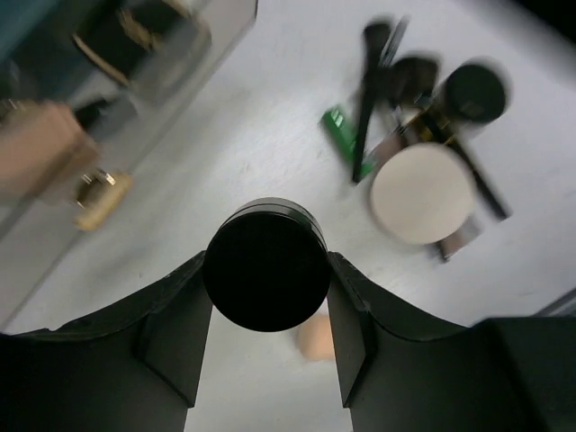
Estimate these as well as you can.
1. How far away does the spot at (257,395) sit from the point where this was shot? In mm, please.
approx. 313 millimetres
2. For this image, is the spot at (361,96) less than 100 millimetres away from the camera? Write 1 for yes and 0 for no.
0
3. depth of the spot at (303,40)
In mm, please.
approx. 345 millimetres
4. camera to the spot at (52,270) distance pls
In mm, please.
approx. 303 millimetres
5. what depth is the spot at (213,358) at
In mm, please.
approx. 311 millimetres
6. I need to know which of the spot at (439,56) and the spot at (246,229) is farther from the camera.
the spot at (439,56)
